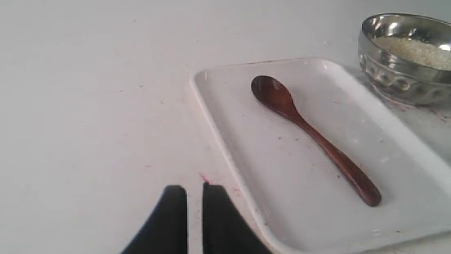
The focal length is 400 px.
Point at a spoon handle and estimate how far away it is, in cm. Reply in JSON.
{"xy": [363, 185], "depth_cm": 37.2}
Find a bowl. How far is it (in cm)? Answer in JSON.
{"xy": [410, 83], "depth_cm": 45.4}
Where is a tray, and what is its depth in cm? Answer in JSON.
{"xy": [310, 215], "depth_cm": 35.1}
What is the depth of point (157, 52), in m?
0.56
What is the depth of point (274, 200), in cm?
36.2
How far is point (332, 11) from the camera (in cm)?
70.5
